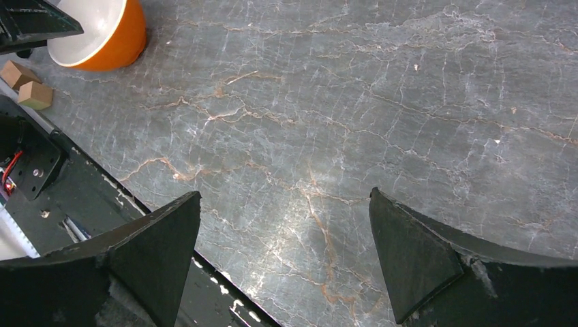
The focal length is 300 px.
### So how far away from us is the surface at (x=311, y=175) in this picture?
approx. 0.239 m

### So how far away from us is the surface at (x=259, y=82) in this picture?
approx. 0.279 m

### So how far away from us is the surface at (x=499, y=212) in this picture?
approx. 0.188 m

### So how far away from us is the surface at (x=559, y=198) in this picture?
approx. 0.179 m

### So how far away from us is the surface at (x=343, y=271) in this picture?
approx. 0.213 m

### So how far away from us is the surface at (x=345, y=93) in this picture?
approx. 0.245 m

